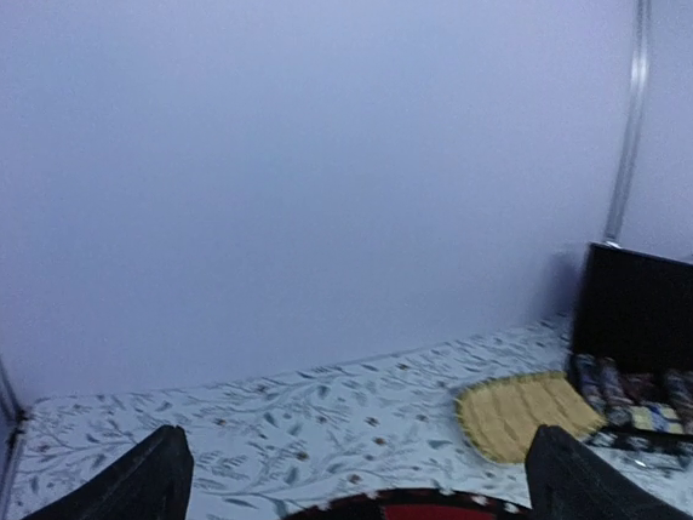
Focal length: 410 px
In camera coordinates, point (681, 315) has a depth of 23.5 inches.
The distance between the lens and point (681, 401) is 20.0 inches.
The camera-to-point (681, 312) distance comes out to 23.5 inches.
